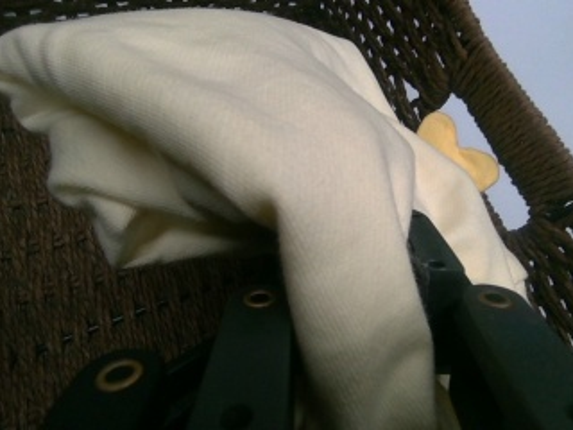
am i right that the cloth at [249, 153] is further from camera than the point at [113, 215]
No.
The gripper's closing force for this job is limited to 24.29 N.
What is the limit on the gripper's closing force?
24.29 N
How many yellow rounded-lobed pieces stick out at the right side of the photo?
One
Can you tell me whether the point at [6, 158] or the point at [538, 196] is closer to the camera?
The point at [538, 196].
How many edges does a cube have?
Twelve
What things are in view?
Cream cloth, brown woven basket, dark gripper fingers, small yellow lobed piece
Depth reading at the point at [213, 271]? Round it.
21 cm.
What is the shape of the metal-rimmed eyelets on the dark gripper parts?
Round, like rings
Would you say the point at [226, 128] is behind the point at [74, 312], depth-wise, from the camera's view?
No.
